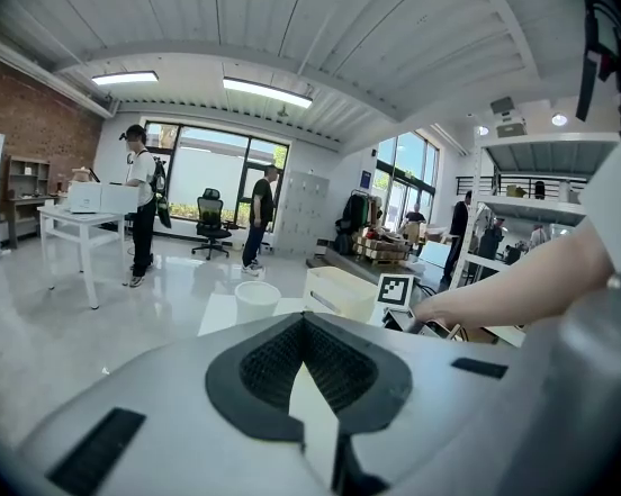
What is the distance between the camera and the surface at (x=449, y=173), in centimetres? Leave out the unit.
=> 534.0
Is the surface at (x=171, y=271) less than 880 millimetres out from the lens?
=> no
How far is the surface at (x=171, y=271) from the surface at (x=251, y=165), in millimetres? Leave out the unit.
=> 2708
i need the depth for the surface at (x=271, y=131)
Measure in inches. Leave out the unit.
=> 118.9
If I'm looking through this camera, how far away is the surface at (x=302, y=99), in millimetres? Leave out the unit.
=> 1656
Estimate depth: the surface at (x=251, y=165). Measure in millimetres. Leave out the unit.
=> 3347
